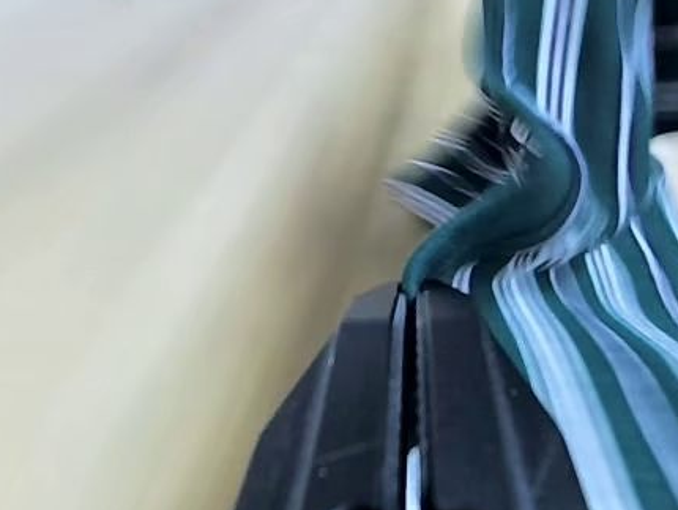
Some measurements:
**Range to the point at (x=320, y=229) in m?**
about 0.245 metres

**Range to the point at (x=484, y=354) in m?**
about 0.065 metres

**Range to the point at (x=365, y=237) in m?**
about 0.240 metres

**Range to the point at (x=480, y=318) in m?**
about 0.072 metres

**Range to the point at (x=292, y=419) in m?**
about 0.065 metres

